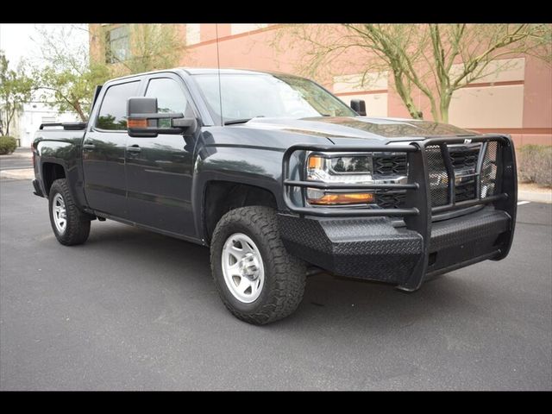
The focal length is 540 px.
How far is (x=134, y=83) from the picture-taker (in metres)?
5.45

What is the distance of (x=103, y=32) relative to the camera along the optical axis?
784 inches

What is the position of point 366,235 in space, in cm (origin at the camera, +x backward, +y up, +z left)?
(-325, -17, -54)

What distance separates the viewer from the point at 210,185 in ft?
13.8

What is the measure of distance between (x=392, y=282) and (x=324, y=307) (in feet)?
3.14

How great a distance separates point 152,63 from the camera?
20.1 meters

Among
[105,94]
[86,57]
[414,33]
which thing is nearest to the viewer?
[105,94]

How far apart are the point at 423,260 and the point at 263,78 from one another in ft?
8.29

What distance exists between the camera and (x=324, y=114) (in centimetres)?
482

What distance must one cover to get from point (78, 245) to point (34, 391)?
3824 mm

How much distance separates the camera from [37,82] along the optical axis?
1922cm

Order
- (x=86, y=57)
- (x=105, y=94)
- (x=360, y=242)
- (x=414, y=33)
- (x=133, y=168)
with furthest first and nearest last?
(x=86, y=57)
(x=414, y=33)
(x=105, y=94)
(x=133, y=168)
(x=360, y=242)

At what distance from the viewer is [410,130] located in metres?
3.73

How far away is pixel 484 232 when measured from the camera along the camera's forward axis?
375cm

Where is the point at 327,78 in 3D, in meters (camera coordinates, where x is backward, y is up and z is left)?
(-16.12, 3.82, -1.53)

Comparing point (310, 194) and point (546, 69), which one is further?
point (546, 69)

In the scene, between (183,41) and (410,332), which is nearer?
(410,332)

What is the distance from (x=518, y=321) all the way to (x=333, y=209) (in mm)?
1740

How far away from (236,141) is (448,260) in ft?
5.51

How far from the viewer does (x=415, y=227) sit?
10.9 ft

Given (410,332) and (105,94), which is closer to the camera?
(410,332)

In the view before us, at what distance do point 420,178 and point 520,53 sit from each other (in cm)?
1186

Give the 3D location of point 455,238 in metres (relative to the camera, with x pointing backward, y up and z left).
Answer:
(-3.52, -0.20, -1.17)
